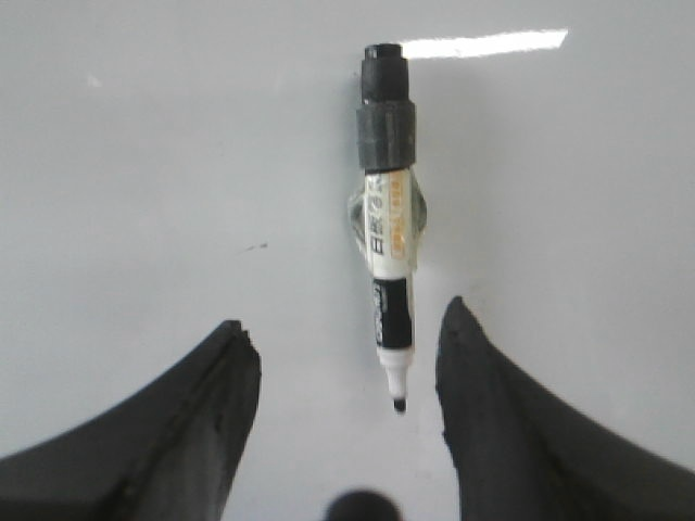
- closest to cam between point x=324, y=465 and point x=321, y=168?
- Point x=321, y=168.
- Give me the direct distance from point x=302, y=216 to point x=324, y=465.
- 11.7 cm.
- the camera and point x=332, y=186 less than 15 cm apart? True or false?
- False.
